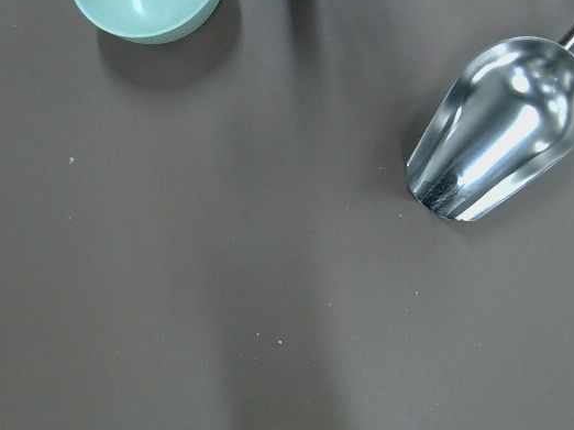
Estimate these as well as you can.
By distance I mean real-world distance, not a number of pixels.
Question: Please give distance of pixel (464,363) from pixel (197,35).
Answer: Roughly 35.7 cm in a straight line.

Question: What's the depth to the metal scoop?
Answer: About 38.7 cm from the camera.

